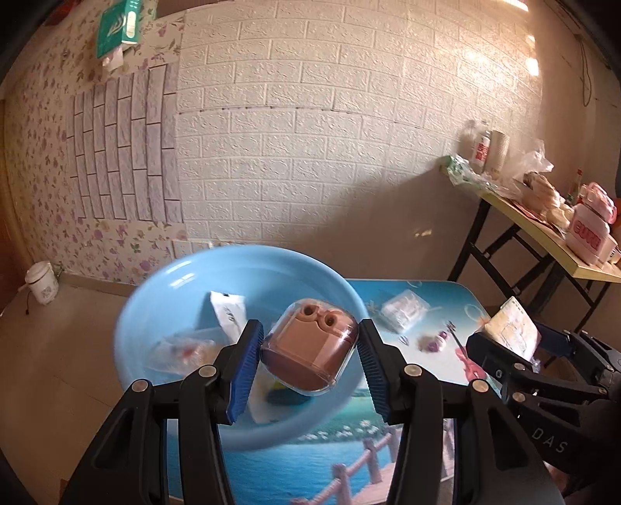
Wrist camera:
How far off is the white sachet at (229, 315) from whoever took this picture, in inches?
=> The white sachet at (229, 315) is at a depth of 11.4 inches.
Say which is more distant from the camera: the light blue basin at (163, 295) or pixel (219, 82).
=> Checking the light blue basin at (163, 295) against pixel (219, 82), the farther from the camera turns out to be pixel (219, 82).
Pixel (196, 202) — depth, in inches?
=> The distance between the lens and pixel (196, 202) is 29.8 inches.
